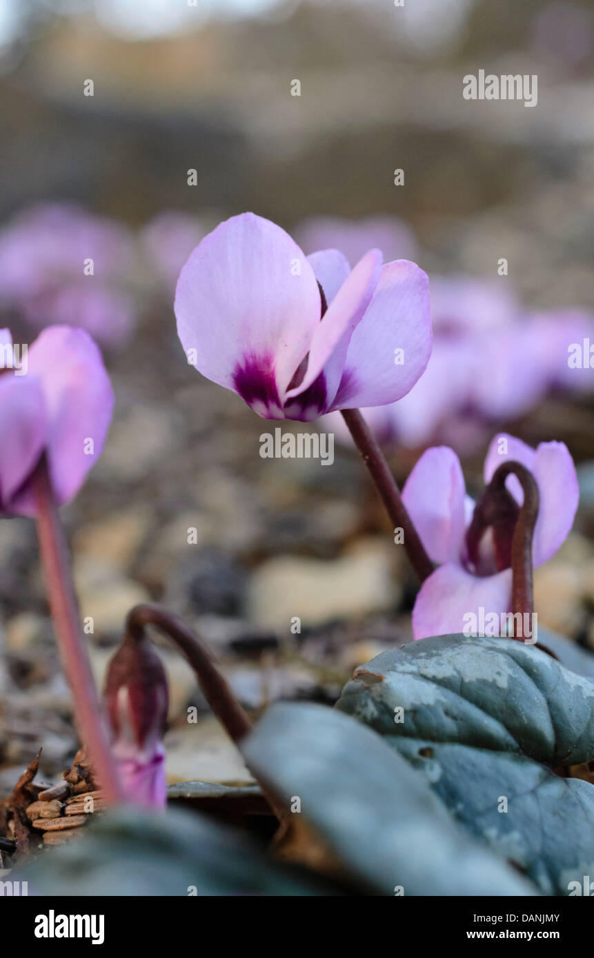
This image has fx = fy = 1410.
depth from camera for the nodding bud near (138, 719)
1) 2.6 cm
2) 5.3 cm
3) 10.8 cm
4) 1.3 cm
3
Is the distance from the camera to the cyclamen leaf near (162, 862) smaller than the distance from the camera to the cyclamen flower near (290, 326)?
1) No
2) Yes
2
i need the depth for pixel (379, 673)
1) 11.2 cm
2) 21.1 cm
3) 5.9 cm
1
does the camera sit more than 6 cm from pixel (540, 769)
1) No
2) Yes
2
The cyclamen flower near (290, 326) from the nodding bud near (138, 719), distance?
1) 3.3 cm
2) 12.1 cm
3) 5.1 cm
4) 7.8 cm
1
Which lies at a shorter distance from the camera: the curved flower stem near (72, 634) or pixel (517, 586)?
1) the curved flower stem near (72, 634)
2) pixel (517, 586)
1
